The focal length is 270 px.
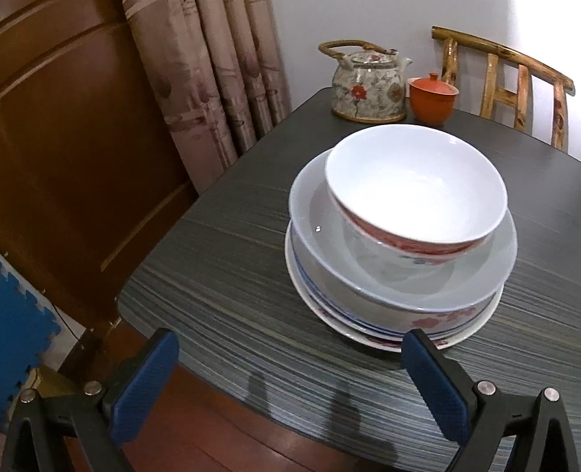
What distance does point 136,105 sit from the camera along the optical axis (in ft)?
2.182

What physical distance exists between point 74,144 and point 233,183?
1.922 feet

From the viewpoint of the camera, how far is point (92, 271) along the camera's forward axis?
2.300ft

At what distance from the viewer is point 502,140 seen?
1.224ft

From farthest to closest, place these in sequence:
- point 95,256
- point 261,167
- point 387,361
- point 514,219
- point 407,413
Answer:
point 95,256 → point 261,167 → point 514,219 → point 387,361 → point 407,413

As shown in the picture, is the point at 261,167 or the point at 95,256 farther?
the point at 95,256

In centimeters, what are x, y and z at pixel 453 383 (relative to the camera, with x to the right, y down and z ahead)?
(5.1, 4.6, 6.4)

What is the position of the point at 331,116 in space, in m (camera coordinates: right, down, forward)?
(0.073, -0.218, 0.455)

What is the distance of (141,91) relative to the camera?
657 millimetres

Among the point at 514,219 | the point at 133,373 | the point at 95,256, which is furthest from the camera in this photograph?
the point at 95,256

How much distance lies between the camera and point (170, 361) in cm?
9.4

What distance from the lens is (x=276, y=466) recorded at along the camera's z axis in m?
0.506

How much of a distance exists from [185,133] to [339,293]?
781mm

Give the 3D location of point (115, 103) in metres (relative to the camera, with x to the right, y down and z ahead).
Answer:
(-0.508, -0.395, 0.599)

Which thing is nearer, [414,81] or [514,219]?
[514,219]

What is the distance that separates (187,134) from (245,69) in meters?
0.276

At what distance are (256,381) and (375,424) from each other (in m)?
0.092

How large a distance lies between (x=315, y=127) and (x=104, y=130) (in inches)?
24.33

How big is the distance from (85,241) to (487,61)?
1247mm

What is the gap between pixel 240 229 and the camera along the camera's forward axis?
11.31 inches

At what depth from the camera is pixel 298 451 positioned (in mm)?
529

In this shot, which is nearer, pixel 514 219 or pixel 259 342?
pixel 259 342

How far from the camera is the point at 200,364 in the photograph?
19.1 centimetres
